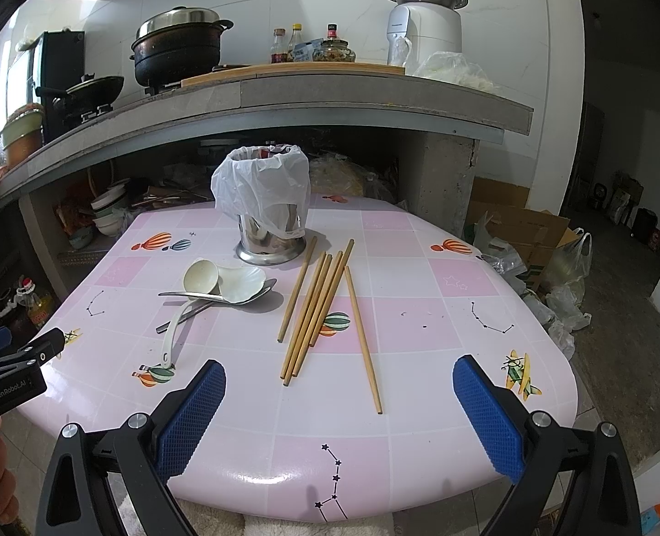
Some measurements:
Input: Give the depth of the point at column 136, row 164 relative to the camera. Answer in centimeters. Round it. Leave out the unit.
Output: 102
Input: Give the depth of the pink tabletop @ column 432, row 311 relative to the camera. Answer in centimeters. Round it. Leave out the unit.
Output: 35
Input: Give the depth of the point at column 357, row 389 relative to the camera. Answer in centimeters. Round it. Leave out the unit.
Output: 25
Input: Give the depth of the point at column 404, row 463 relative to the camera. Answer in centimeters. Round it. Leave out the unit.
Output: 19
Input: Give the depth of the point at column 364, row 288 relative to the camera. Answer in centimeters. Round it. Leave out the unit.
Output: 39
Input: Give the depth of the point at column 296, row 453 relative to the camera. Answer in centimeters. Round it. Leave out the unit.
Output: 20
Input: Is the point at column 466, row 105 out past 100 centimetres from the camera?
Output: nope
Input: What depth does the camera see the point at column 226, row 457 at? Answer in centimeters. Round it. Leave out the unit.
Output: 19
